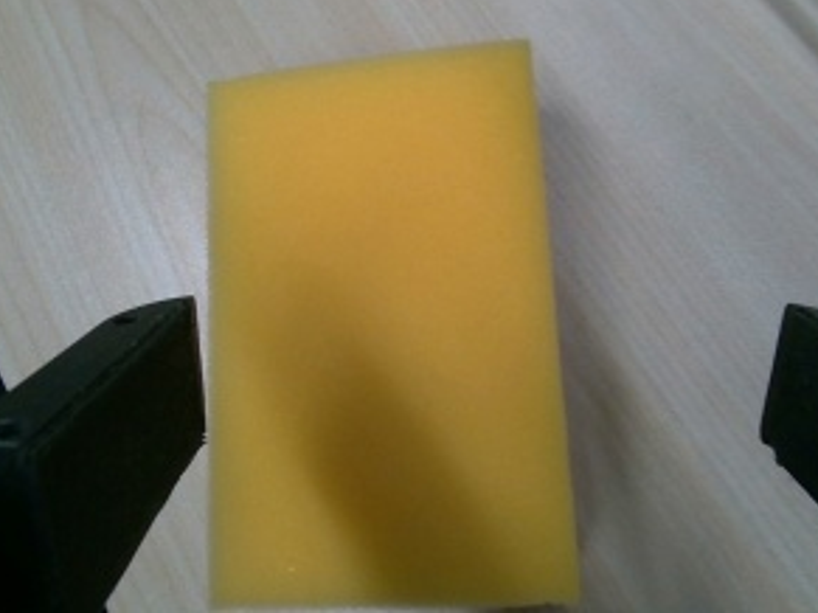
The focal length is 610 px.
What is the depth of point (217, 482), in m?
0.116
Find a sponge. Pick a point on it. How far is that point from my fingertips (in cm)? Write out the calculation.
Where the fingertips would meet: pixel (469, 310), depth ≈ 11.2 cm
Sponge: pixel (389, 347), depth ≈ 11.5 cm
Forward = object depth − fingertip depth = 11.5 − 11.2 = 0.3 cm
Right of the fingertips ≈ -1.5 cm
Down from the fingertips ≈ 0.7 cm
Total distance = √(forward² + right² + down²) = √(0.3² + (-1.5)² + 0.7²) = 1.7 cm
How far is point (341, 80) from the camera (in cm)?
12.5
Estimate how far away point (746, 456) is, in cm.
13.3
